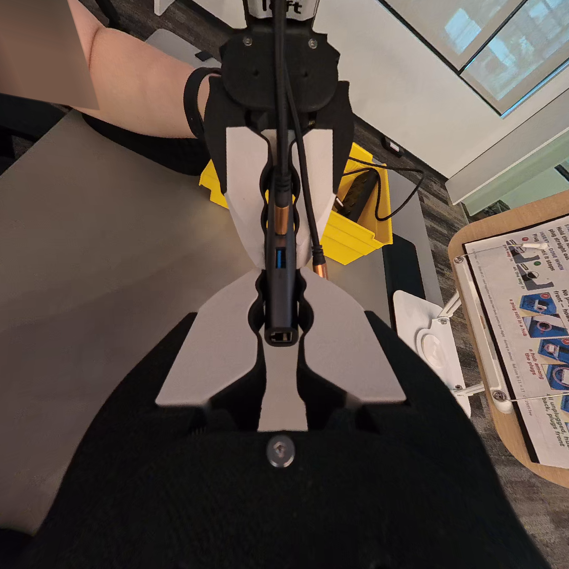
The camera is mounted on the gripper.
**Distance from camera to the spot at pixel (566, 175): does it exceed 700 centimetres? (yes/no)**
no

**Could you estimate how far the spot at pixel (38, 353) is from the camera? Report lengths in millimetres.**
Close to 219 millimetres.

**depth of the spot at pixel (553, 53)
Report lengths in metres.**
The spot at pixel (553, 53) sits about 2.061 metres away.

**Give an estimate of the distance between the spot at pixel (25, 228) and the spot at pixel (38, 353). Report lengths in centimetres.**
13.6 centimetres or so.

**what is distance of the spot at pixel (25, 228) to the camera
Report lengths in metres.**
Around 0.252 metres.

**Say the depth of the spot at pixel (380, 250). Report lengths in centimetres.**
I'd estimate 52.7 centimetres.

